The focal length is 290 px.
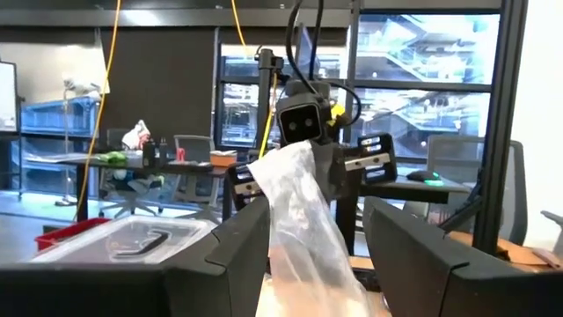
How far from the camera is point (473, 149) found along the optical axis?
4.994 ft

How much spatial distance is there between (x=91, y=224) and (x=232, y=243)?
3024 millimetres

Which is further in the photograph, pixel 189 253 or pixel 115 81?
pixel 115 81

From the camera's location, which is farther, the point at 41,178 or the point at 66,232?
the point at 41,178

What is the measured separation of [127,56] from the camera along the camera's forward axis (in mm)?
3502

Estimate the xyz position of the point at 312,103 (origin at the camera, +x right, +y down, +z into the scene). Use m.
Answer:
(0.031, -0.062, 0.305)

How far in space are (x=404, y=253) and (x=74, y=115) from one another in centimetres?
452.0

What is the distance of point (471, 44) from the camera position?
344.7 cm

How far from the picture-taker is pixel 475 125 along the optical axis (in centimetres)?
351.2

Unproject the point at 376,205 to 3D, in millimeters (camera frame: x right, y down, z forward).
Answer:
(30, 14, 93)

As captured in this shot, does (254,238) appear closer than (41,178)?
Yes

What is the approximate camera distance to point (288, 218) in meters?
0.14

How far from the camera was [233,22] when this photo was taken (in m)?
3.36

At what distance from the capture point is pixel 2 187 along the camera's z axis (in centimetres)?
386.1

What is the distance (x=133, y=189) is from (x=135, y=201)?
0.22 meters

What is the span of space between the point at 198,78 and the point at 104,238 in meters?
3.28

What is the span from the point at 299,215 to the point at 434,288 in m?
0.08

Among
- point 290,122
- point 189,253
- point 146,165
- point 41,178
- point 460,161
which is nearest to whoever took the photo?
point 189,253

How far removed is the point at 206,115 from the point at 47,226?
76.19 inches

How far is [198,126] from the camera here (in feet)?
11.44

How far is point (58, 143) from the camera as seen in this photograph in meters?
3.68

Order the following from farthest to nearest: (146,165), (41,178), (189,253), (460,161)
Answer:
(41,178), (146,165), (460,161), (189,253)

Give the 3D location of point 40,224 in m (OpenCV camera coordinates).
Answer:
(-2.540, 0.654, 2.937)
